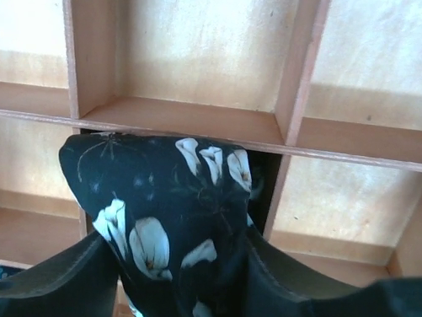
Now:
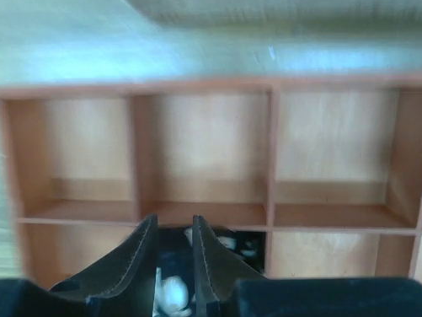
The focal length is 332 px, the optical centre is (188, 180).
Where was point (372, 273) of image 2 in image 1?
[403, 225]
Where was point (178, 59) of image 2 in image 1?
out of view
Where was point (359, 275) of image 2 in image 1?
[384, 226]
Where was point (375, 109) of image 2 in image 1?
out of view
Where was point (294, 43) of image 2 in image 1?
out of view
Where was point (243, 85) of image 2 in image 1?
out of view
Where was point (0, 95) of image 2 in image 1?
out of view
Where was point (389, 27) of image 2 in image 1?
out of view
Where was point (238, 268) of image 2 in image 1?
on the gripper
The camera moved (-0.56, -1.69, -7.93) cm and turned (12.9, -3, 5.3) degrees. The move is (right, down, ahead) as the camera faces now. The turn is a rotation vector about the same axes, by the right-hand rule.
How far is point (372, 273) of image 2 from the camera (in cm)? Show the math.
In image 1: (403, 225)
Lens distortion: small
Without the rotation = (403, 225) rotated by (-12.9, 3, -5.3) degrees = (448, 285)
Parallax in x = 448 - 372 = 76 px
Pixels from centre = 448 - 188 = 260 px
Depth = (focal length * move right - pixels from centre * move ahead) / parallax = (332 * (-0.56) - 260 * (-7.93)) / 76 = (-185.92 - (-2061.8)) / 76 = 1875.88 / 76 = 24.7 cm
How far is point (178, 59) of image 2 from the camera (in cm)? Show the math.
In image 1: out of view, so can't triangulate
Estimated depth: about 22.9 cm
